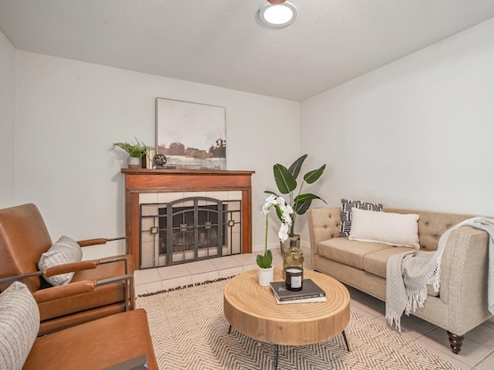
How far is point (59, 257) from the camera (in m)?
1.657
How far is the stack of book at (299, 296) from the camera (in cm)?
160.9
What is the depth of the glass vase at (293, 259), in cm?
187.0
